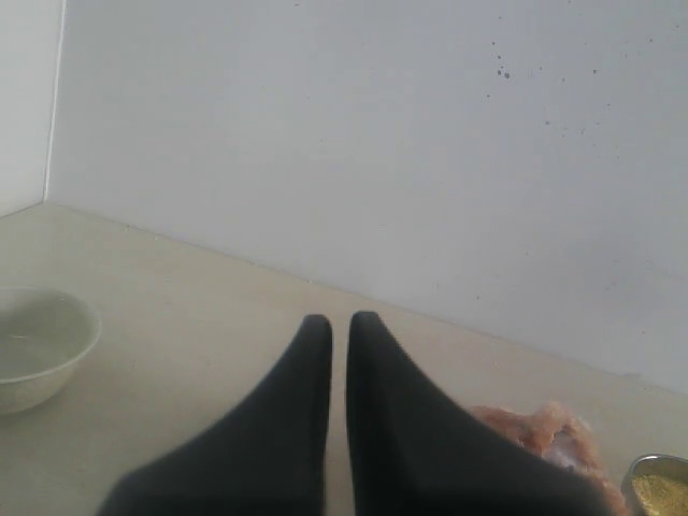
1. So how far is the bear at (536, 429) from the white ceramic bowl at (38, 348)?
39 cm
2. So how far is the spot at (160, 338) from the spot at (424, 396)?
47 cm
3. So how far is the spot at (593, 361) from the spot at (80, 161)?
73 cm
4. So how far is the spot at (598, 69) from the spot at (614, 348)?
36 cm
